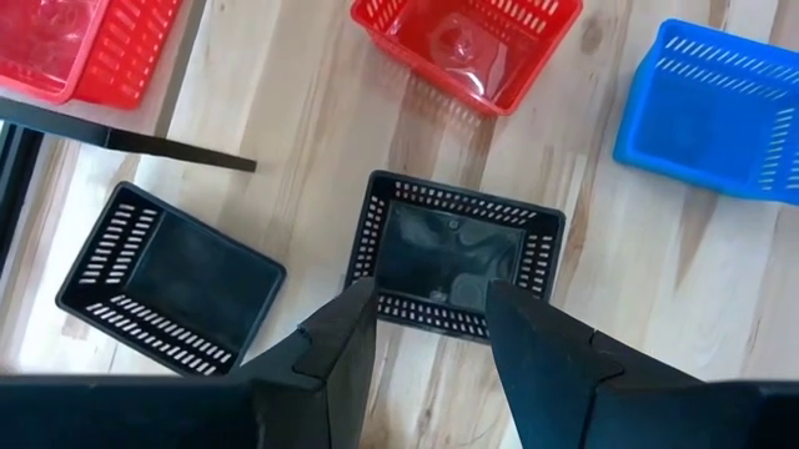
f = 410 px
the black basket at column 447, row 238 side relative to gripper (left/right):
right
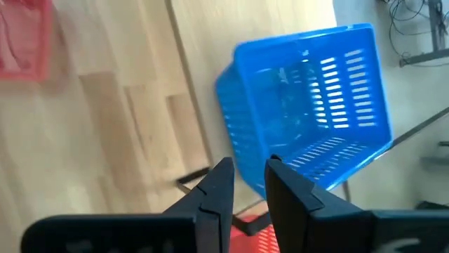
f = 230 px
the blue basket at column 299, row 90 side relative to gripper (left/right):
right
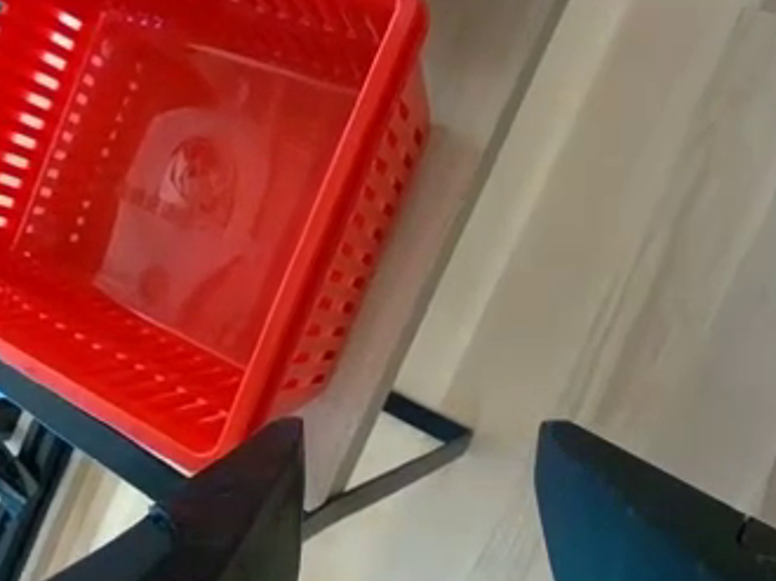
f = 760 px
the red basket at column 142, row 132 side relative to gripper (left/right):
left
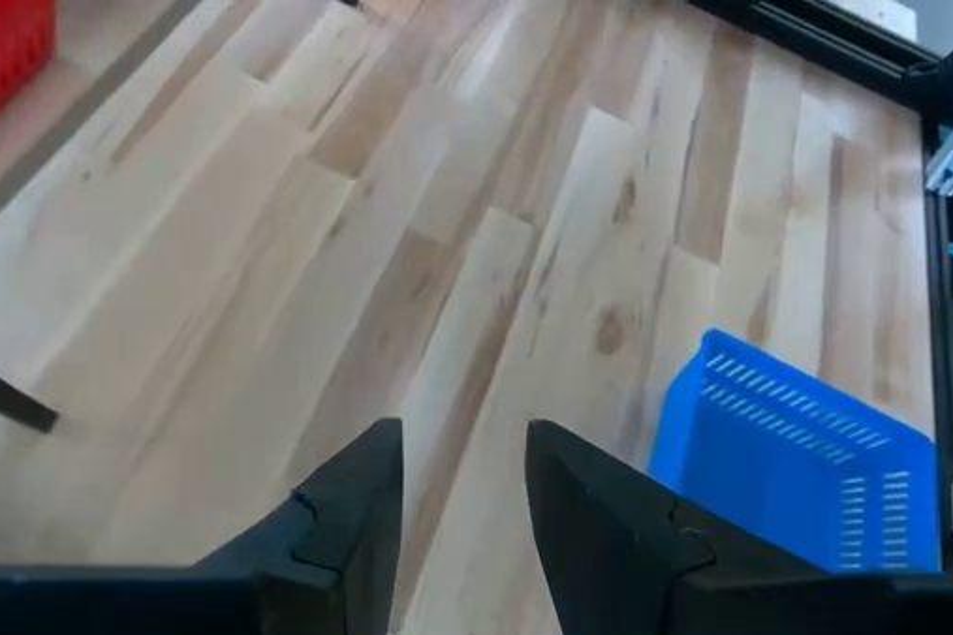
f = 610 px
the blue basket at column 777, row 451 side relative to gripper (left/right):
right
